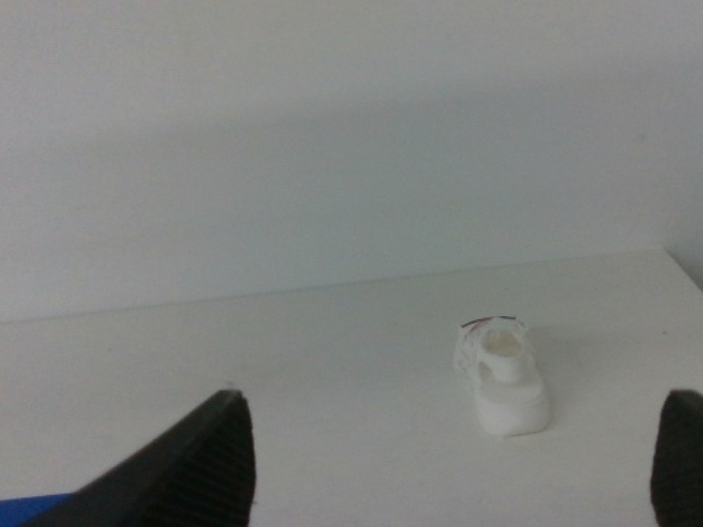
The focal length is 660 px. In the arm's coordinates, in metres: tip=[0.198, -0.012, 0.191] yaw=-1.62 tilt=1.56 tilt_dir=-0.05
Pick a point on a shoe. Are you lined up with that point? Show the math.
Shoe: pixel (503, 382)
Spot straight below the gripper: below the image
Offset right in the image ≈ 0.028 m
Offset up in the image ≈ 0.267 m
Image right, in the arm's axes = (cos(yaw), sin(yaw)) = (cos(-1.62), sin(-1.62)) = (-0.049, -0.999)
Image up, in the arm's axes = (-sin(yaw), cos(yaw)) = (0.999, -0.049)
Move = offset right × image right + offset up × image up = 0.028 × (-0.049, -0.999) + 0.267 × (0.999, -0.049) = (0.265, -0.041) m
Goal = tip + move = (0.198, -0.012) + (0.265, -0.041) = (0.463, -0.053) m
Length of the move = √(0.265² + (-0.041)²) = 0.268 m
Lined up (within 0.02 m)? 0.268 ≥ 0.02, so no
